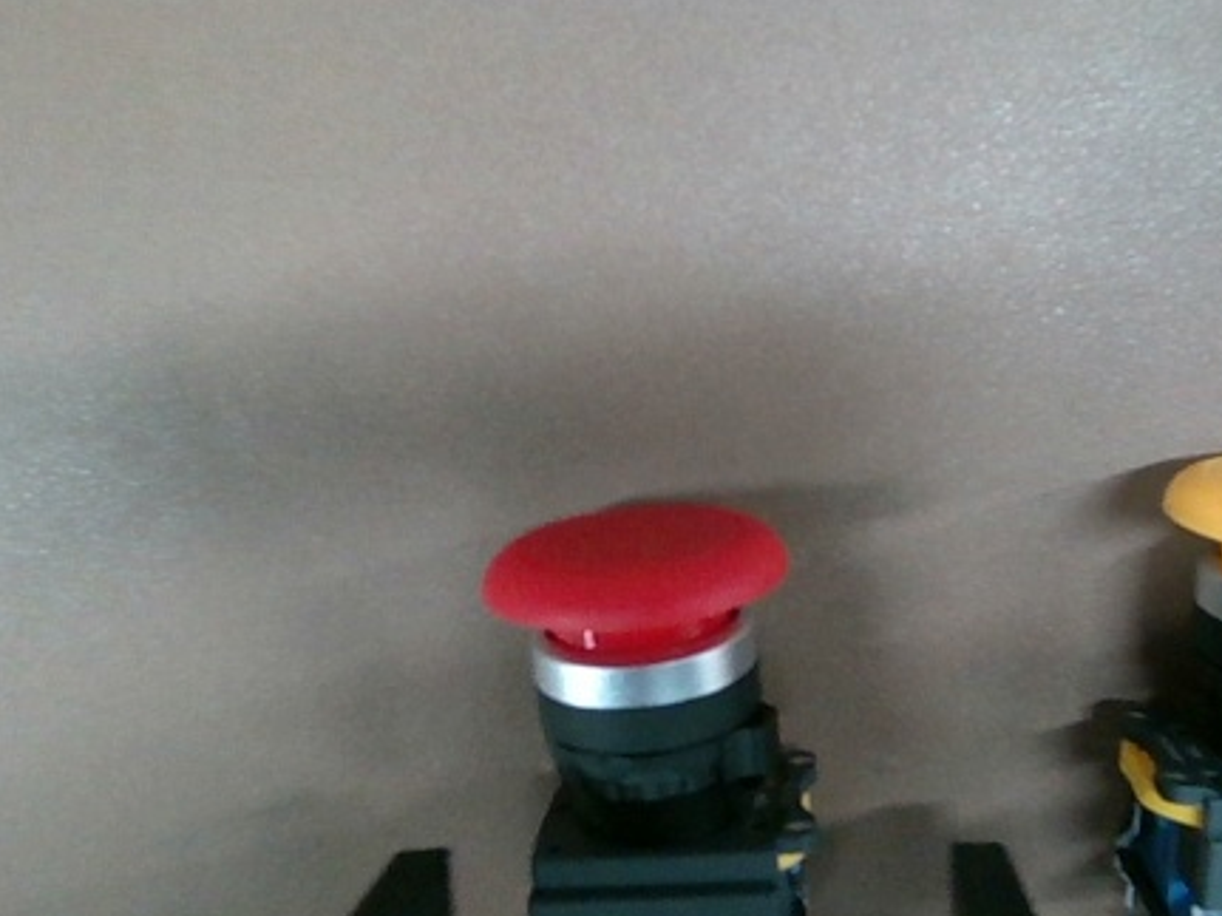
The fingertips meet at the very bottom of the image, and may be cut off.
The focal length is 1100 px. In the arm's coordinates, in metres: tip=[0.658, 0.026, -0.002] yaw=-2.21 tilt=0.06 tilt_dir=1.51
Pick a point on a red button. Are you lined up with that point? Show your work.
Red button: at (630, 582)
Going straight down, the gripper lands at: (699, 885)
Error right in the image ≈ -0.006 m
Error up in the image ≈ 0.052 m
Image right, in the arm's axes = (cos(yaw), sin(yaw)) = (cos(-2.21), sin(-2.21)) = (-0.597, -0.803)
Image up, in the arm's axes = (-sin(yaw), cos(yaw)) = (0.803, -0.597)
Move = error right · image right + error up · image up = -0.006 · (-0.597, -0.803) + 0.052 · (0.803, -0.597) = (0.045, -0.026) m
Goal = tip + move = (0.658, 0.026) + (0.045, -0.026) = (0.703, 0.000) m
Distance to move = √(0.045² + (-0.026)²) = 0.052 m
Lined up (within 0.02 m)? 0.052 ≥ 0.02, so no
